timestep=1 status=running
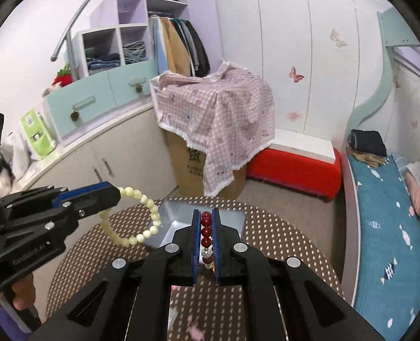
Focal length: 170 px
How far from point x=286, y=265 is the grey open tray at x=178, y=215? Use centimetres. 26.4 cm
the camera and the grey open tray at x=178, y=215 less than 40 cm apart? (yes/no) Yes
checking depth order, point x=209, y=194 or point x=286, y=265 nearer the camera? Point x=286, y=265
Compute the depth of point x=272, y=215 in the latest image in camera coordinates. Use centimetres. 31.9 cm
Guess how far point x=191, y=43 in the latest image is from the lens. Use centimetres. 105.3 cm
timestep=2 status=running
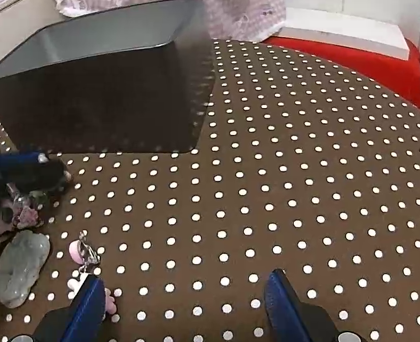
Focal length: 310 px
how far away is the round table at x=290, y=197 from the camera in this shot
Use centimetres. 15.6 cm
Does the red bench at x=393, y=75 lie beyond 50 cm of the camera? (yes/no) Yes
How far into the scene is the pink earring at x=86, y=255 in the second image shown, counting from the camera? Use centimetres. 13.8 cm
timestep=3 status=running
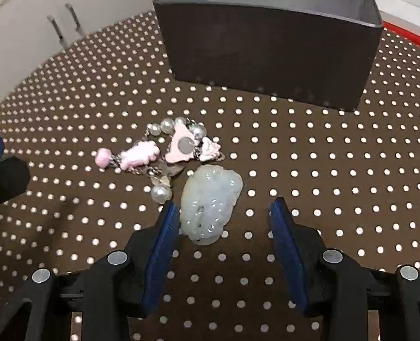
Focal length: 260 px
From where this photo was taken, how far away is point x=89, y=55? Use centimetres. 24.3 cm
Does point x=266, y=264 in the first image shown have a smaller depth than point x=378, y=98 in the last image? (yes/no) Yes
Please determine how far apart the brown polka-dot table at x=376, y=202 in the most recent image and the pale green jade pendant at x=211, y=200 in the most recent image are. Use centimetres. 9.3 cm
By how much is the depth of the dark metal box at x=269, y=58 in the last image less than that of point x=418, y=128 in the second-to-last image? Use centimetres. 3.3 cm
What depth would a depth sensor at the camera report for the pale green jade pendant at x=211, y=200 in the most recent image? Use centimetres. 13.5 cm
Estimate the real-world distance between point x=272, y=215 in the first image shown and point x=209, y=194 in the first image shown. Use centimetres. 59.3 cm
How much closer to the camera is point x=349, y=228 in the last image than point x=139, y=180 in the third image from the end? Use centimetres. 90.4 cm
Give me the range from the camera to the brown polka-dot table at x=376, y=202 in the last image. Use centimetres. 12.7 cm
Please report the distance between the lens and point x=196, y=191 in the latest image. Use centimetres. 13.9 cm
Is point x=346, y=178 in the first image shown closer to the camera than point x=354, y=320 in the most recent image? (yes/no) No
